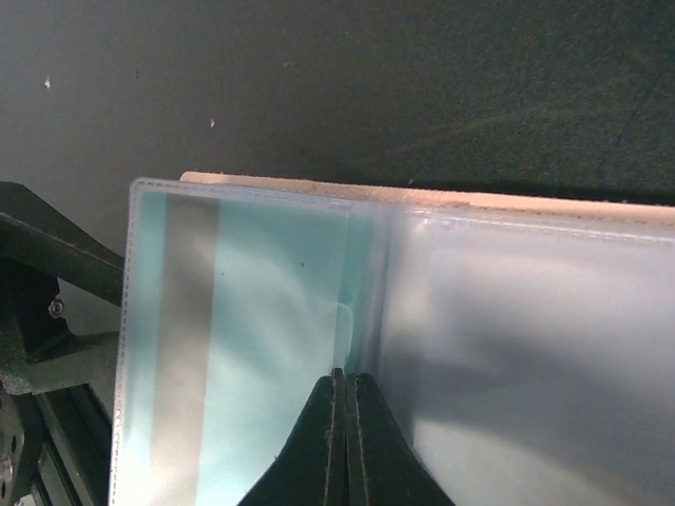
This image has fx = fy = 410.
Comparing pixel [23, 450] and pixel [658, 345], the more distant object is pixel [23, 450].
